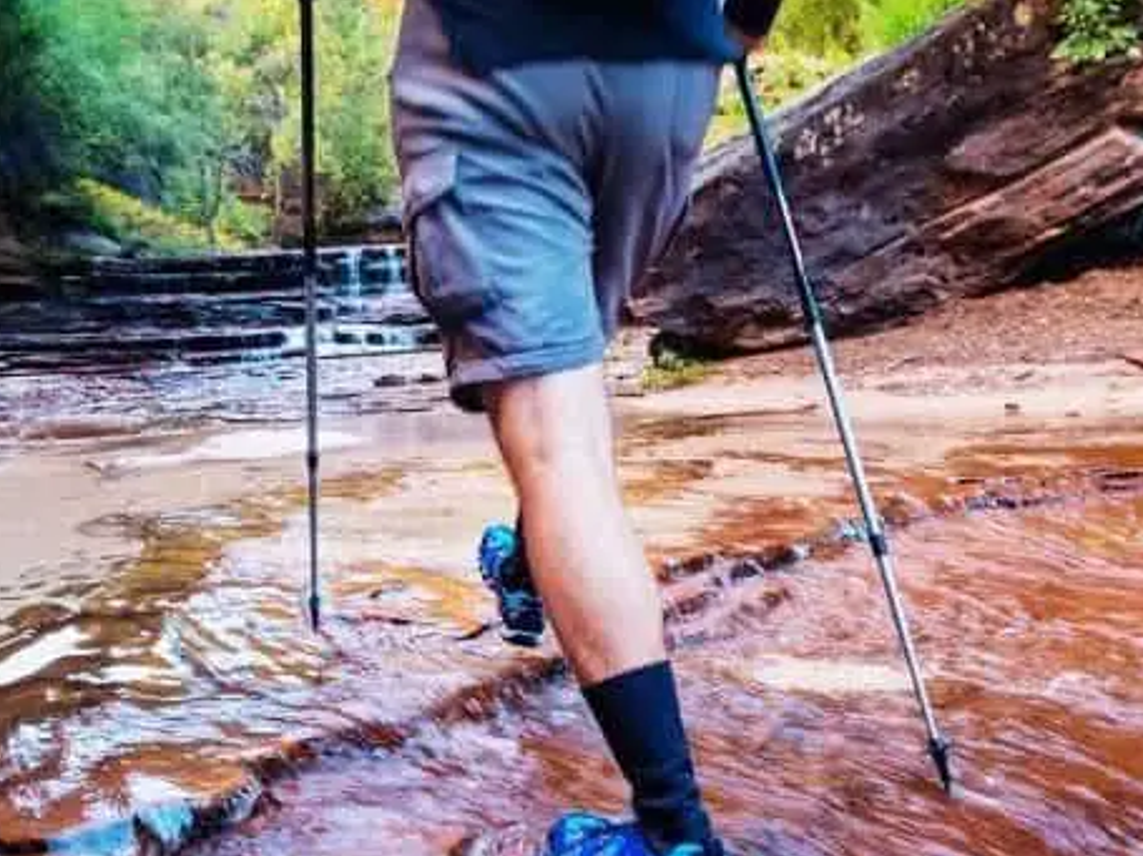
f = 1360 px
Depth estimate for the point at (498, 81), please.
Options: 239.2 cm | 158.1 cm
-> 158.1 cm
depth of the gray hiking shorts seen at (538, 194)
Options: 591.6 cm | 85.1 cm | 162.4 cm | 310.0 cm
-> 162.4 cm
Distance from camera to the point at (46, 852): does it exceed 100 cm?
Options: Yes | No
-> Yes
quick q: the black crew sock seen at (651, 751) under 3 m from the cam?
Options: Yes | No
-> Yes
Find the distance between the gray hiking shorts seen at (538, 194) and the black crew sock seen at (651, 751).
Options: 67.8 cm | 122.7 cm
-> 67.8 cm
